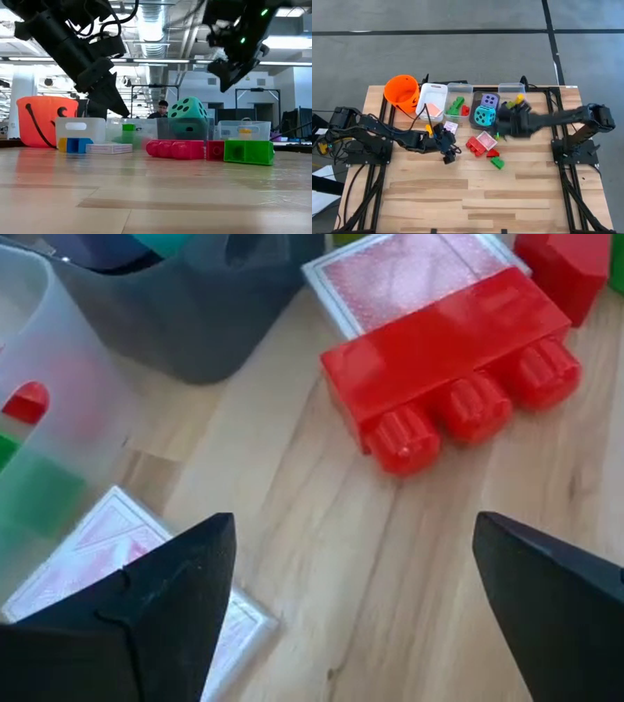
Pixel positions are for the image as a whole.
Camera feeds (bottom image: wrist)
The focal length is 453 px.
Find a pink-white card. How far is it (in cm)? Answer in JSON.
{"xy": [408, 263], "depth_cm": 22.1}
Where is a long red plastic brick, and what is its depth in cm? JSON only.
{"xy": [457, 366], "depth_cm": 17.8}
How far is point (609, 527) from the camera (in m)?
0.172
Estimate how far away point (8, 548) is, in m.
0.191
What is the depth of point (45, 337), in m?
0.165
